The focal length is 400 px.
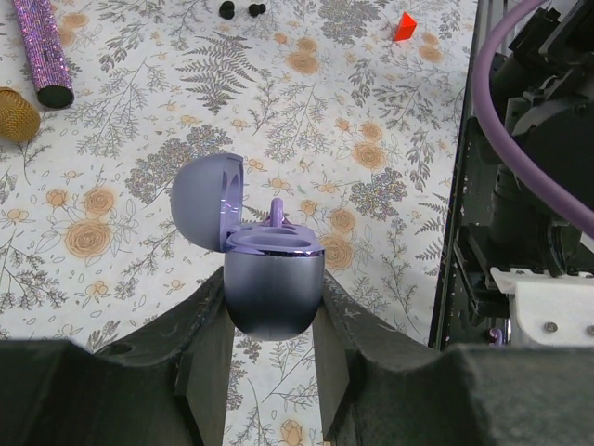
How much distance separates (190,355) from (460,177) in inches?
19.63

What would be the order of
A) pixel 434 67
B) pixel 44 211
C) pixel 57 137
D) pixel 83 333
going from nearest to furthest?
pixel 83 333, pixel 44 211, pixel 57 137, pixel 434 67

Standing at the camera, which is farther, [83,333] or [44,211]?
[44,211]

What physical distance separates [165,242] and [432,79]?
460 mm

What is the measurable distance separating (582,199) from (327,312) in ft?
0.532

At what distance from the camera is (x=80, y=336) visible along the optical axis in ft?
1.038

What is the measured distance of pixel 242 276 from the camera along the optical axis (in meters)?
0.099

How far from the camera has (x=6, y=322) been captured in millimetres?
309

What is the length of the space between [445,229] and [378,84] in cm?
23.5

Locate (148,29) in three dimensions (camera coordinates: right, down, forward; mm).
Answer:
(-197, -257, 520)

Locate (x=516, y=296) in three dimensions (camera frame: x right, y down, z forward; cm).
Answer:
(12.5, 4.2, 23.1)

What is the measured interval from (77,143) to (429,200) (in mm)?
396

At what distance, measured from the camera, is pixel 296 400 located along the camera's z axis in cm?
33.2

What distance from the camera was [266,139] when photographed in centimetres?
46.9

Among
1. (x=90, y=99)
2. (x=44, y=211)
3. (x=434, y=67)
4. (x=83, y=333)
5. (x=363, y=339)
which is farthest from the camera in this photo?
(x=434, y=67)

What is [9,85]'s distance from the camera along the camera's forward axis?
1.394 ft

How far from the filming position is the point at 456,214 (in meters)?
0.477

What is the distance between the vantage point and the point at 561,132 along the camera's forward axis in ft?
0.617

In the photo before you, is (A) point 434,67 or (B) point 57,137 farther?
(A) point 434,67

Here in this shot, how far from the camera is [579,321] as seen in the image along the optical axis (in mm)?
213

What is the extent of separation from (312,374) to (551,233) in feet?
0.698

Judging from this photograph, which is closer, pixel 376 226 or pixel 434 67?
pixel 376 226

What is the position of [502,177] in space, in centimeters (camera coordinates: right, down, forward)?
(14.1, -3.1, 28.0)
